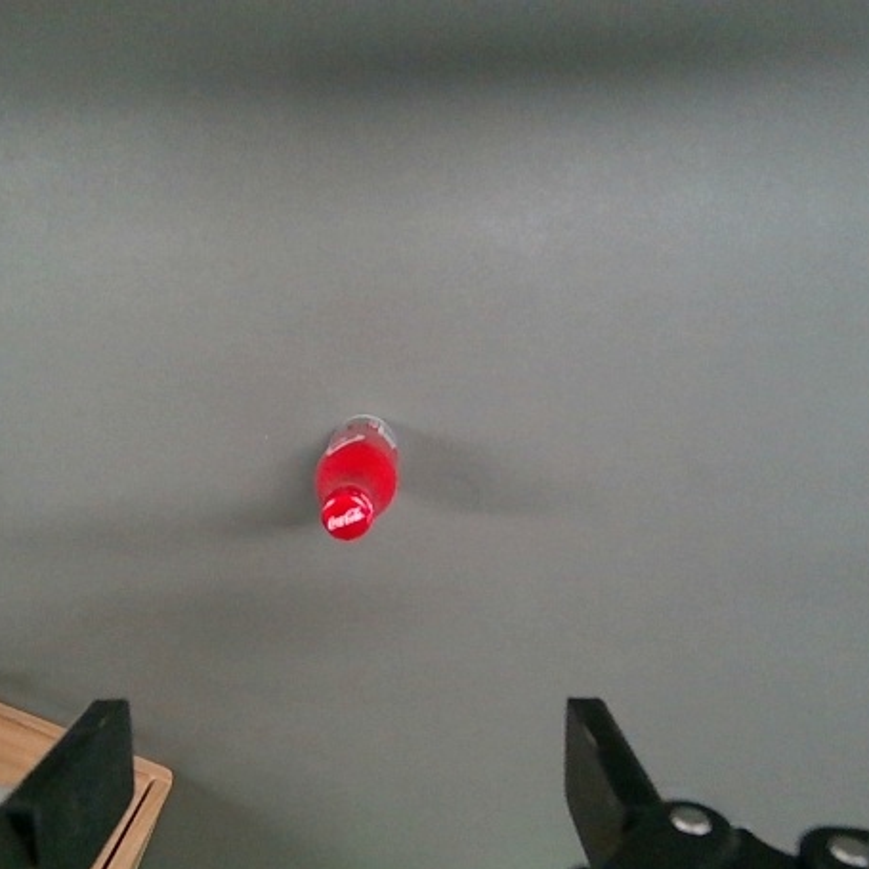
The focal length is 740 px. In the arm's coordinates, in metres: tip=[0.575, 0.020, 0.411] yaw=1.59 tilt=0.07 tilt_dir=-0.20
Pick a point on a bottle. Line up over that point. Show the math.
Bottle: at (360, 466)
Spot straight below the gripper: (383, 427)
Gap right in the picture ≈ -0.012 m
Gap up in the picture ≈ -0.010 m
Picture right, in the arm's axes = (cos(yaw), sin(yaw)) = (cos(1.59), sin(1.59)) = (-0.019, 1.000)
Picture up, in the arm's axes = (-sin(yaw), cos(yaw)) = (-1.000, -0.019)
Move = gap right × picture right + gap up × picture up = -0.012 × (-0.019, 1.000) + (-0.010) × (-1.000, -0.019) = (0.010, -0.012) m
Goal = tip + move = (0.575, 0.020) + (0.010, -0.012) = (0.585, 0.008) m
Length of the move = √(0.010² + (-0.012)²) = 0.016 m
Already lined up (within 0.02 m)? 0.016 < 0.02, so yes
